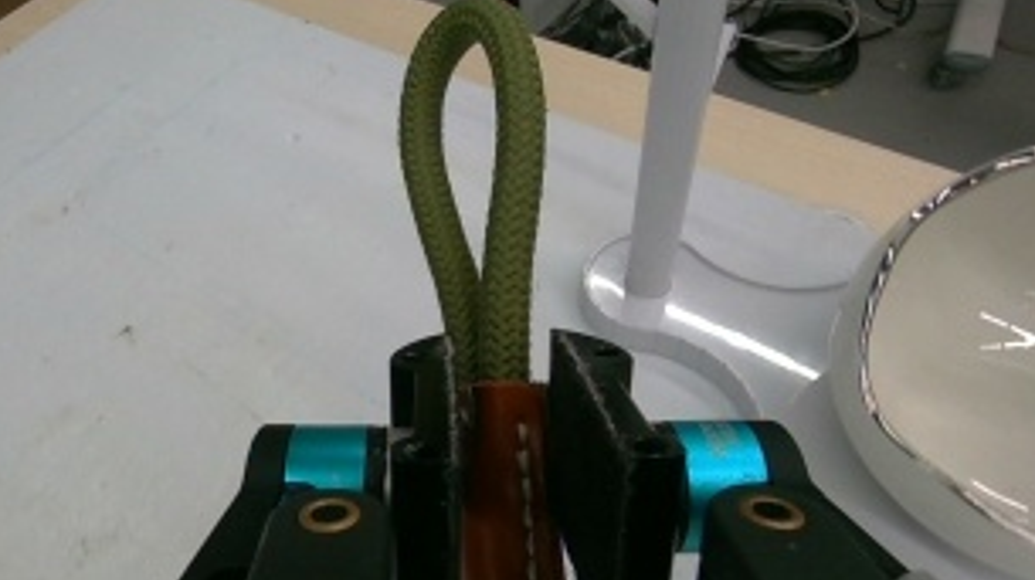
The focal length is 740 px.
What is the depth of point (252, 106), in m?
0.47
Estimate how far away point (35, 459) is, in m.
0.34
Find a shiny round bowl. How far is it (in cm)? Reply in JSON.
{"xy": [989, 334], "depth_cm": 26.6}
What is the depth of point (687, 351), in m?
0.32
